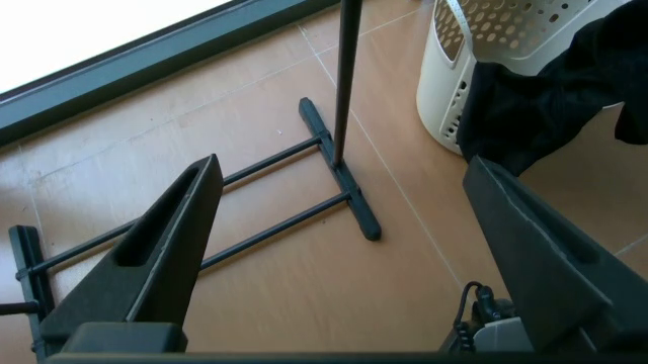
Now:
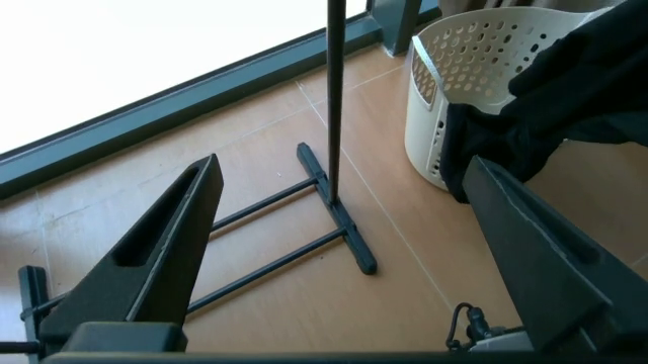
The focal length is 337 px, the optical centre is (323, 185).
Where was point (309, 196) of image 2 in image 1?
[311, 157]
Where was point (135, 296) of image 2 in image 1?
on the gripper
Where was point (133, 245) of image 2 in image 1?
on the gripper
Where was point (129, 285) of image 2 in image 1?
on the gripper
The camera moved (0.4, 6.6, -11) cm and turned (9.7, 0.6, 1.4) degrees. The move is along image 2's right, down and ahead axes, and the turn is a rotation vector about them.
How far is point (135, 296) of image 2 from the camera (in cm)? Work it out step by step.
In image 1: it moves with the camera, so can't triangulate
Depth by eye: about 17.1 cm
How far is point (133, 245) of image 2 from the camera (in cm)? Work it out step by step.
In image 1: it moves with the camera, so can't triangulate
Depth by eye: about 20.6 cm
